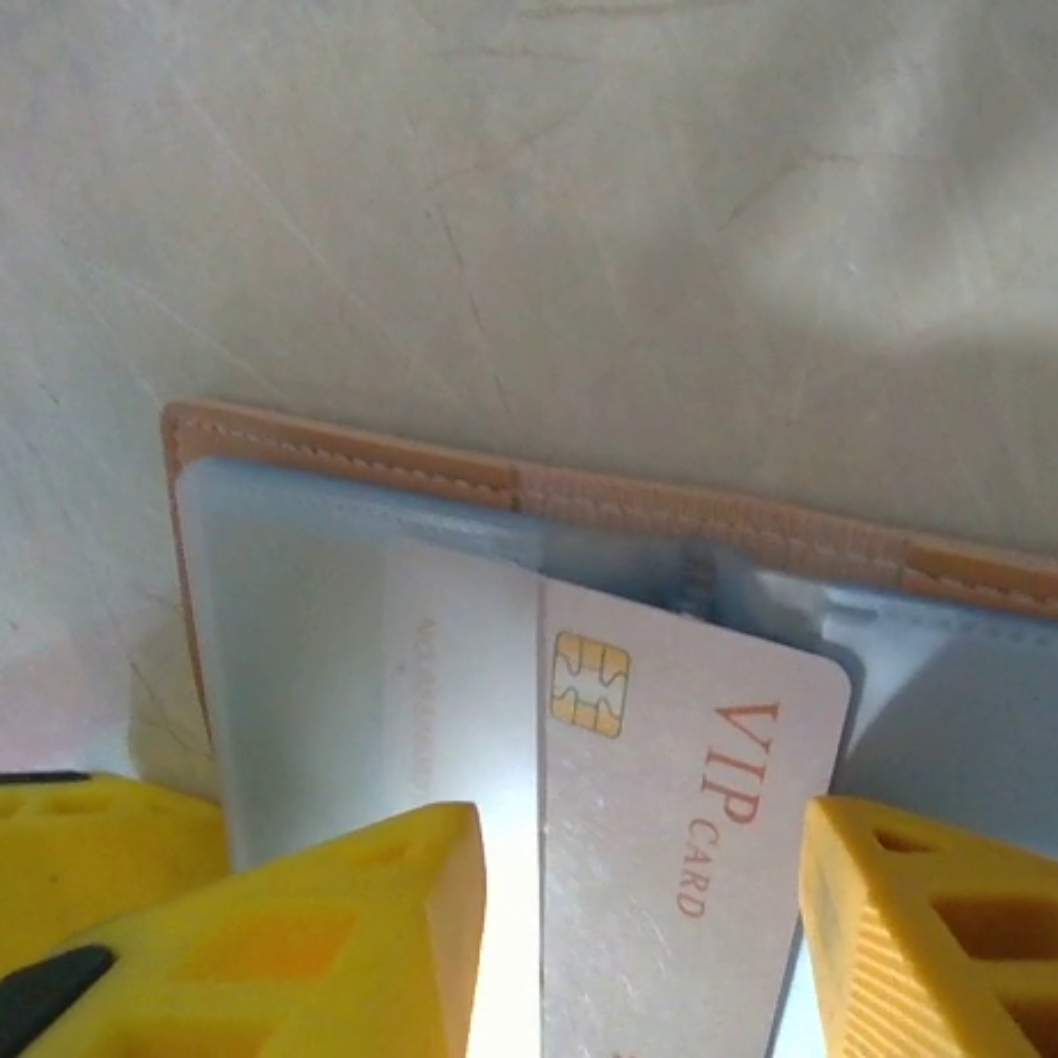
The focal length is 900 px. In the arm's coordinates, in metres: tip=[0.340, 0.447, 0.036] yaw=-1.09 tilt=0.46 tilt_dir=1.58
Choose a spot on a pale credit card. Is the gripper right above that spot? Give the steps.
Pale credit card: pixel (689, 730)
Going straight down, the gripper lands at: (669, 808)
Error right in the image ~ 0.003 m
Error up in the image ~ 0.010 m
Image right, in the arm's axes = (cos(yaw), sin(yaw)) = (cos(-1.09), sin(-1.09)) = (0.462, -0.887)
Image up, in the arm's axes = (-sin(yaw), cos(yaw)) = (0.887, 0.462)
Move = error right * image right + error up * image up = 0.003 * (0.462, -0.887) + 0.010 * (0.887, 0.462) = (0.010, 0.002) m
New position = tip + move = (0.340, 0.447) + (0.010, 0.002) = (0.350, 0.449) m
Length of the move = sqrt(0.010**2 + 0.002**2) = 0.010 m
Lined up (within 0.02 m)? 0.010 < 0.02, so yes
